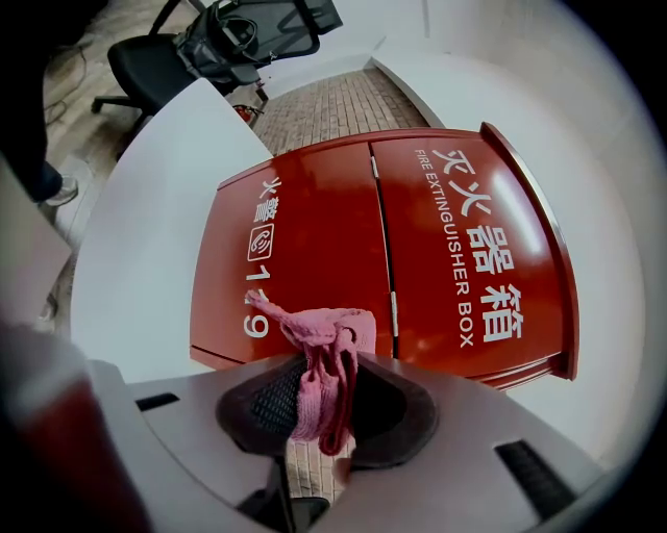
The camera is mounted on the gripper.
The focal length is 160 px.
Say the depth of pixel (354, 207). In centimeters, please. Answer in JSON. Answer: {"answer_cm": 15.8}
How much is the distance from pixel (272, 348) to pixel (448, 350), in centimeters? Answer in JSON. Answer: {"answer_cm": 16.1}
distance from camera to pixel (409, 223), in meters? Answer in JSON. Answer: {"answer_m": 0.137}
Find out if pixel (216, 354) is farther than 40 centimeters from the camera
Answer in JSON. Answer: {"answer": false}
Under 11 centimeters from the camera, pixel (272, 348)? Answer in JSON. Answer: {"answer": false}
